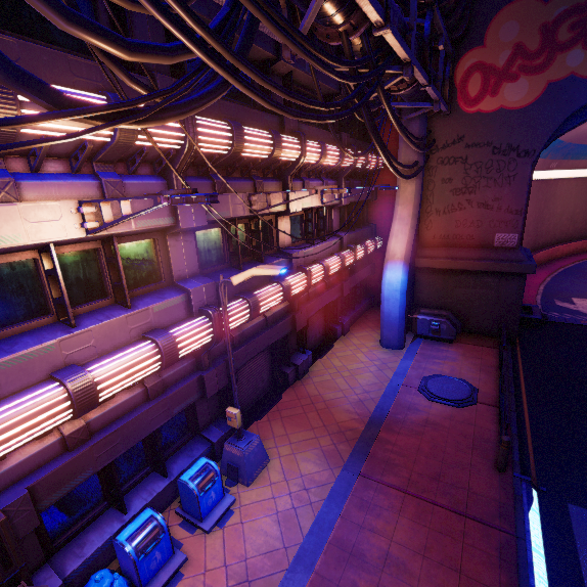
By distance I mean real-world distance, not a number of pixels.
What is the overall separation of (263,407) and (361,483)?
459 cm

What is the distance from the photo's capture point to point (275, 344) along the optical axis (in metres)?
12.8

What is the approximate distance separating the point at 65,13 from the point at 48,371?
5.33 meters

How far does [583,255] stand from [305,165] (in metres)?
36.2

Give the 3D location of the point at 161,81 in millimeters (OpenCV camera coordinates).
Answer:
(-2794, -4471, 6968)

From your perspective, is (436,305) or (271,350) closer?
(271,350)

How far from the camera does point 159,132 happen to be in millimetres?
6615

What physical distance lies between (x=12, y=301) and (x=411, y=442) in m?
10.7

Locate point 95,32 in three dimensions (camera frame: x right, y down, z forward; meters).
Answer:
(-1.90, -2.51, 3.18)

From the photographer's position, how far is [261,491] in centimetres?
876

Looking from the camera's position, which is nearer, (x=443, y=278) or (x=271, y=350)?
(x=271, y=350)

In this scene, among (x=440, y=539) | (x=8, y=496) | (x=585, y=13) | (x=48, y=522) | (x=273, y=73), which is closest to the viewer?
(x=8, y=496)

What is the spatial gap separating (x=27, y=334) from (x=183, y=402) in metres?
3.94

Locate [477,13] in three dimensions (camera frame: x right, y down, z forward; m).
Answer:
(7.85, -11.95, 14.16)

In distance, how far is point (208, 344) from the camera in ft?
28.5

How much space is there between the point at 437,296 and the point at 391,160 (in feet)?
29.2

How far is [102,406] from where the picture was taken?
708 centimetres

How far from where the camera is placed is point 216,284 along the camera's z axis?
9176mm

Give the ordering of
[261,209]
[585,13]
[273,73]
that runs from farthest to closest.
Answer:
[585,13] → [273,73] → [261,209]

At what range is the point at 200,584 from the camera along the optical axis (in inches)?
264

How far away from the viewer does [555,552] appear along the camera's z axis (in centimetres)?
709

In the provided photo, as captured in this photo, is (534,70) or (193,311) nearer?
(193,311)

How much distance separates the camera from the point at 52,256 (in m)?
5.79
